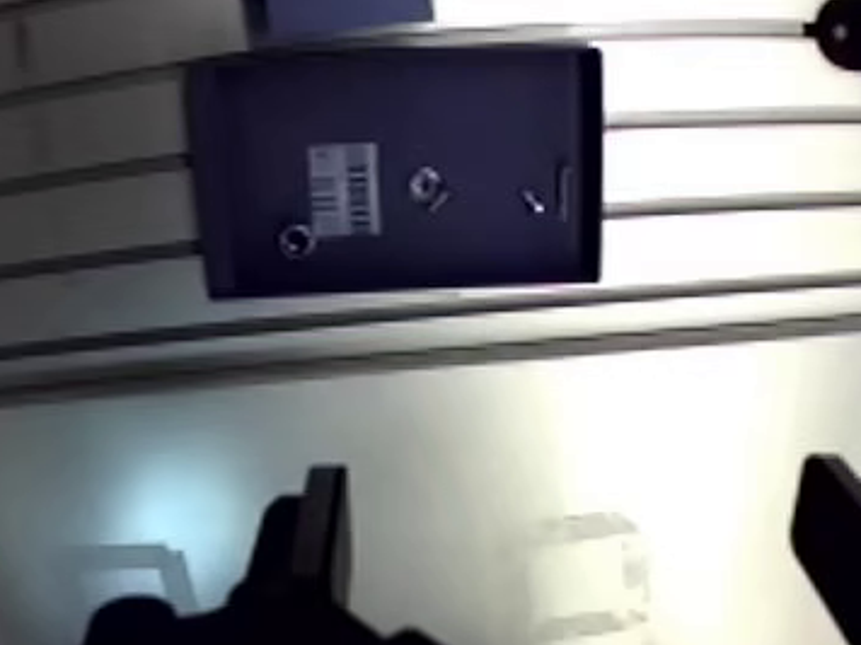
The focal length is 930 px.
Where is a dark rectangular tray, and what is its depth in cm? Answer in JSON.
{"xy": [482, 119], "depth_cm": 47.3}
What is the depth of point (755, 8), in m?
0.45
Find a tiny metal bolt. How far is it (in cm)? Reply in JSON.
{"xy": [424, 187], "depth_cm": 48.7}
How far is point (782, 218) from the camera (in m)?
0.50
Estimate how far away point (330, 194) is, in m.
0.49
